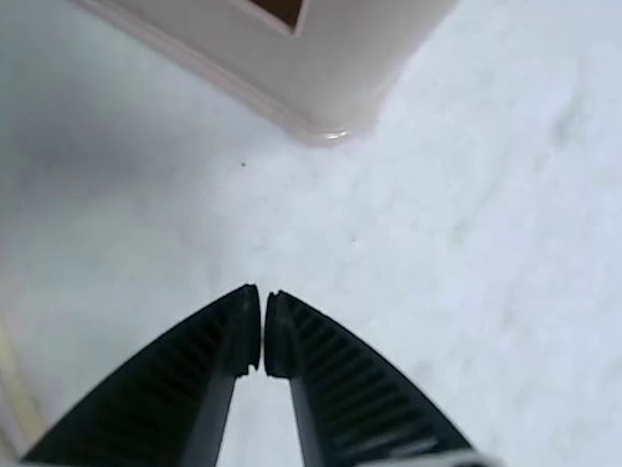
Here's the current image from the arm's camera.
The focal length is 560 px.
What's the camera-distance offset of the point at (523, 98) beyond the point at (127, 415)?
Roughly 10.5 cm
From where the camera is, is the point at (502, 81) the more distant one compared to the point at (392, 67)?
Yes
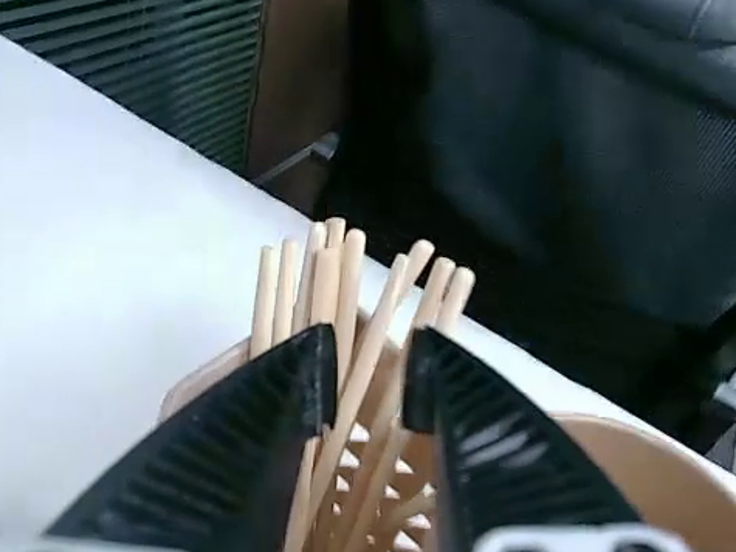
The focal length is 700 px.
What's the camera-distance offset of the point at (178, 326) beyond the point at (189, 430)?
Roughly 30.5 cm
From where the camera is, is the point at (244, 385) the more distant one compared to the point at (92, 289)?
No
